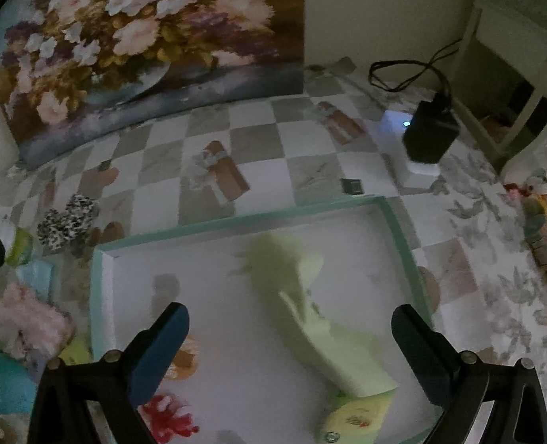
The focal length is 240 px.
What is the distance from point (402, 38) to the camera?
323 mm

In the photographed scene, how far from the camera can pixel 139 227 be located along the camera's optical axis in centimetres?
24.7

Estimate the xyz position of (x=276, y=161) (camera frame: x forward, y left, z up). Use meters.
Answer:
(0.279, -0.003, 0.071)

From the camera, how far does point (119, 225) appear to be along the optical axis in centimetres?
25.0

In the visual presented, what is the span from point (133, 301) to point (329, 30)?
1.648ft

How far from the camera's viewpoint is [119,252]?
220 mm

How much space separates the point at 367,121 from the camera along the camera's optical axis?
1.045 ft

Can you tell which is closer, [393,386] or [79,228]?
[393,386]

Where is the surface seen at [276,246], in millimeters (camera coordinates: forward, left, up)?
(192, -2, -19)

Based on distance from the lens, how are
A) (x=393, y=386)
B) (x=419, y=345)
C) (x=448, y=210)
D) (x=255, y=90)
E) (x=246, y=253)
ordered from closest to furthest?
(x=419, y=345) → (x=393, y=386) → (x=246, y=253) → (x=448, y=210) → (x=255, y=90)

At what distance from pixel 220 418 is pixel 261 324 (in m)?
0.097

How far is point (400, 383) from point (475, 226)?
220 mm

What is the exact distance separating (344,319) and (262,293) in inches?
2.99

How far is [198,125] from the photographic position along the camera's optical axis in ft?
1.052

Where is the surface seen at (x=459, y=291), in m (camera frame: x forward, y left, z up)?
(0.199, -0.200, -0.074)

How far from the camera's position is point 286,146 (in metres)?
0.291

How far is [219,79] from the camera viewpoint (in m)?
0.320

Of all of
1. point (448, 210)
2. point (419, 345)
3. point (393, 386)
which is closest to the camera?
point (419, 345)

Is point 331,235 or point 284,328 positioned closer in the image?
point 284,328

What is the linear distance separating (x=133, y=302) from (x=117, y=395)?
185 millimetres

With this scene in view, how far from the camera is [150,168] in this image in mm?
286

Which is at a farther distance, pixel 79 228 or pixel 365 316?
pixel 79 228

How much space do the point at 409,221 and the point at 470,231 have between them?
0.097 meters
